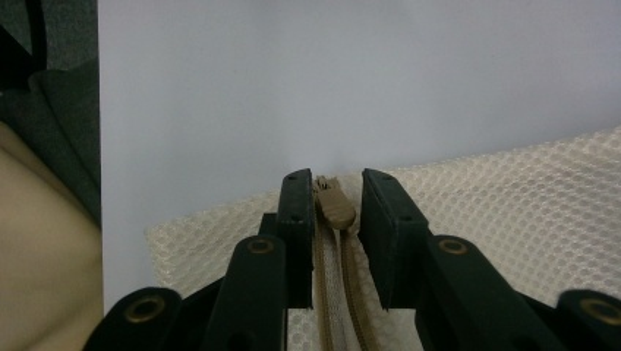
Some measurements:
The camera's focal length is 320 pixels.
For this image, determine the depth of the point at column 221, row 37. Answer in centimeters. Leave out the unit. 14.7
Distance of the point at column 151, row 271 from the lens, in centimeters? Leave out the unit. 11.3
closest to cam between the point at column 419, row 280 and the point at column 320, row 249? point at column 419, row 280
How much distance separates the camera from the point at column 100, row 315, in centimeters? Leave out the unit. 18.7
Looking at this photo, what's the depth of the point at column 526, row 103, in centimeters? Leave out the unit. 13.9
what depth is the point at column 261, row 60 at
Answer in centimeters. Leave out the unit. 14.4
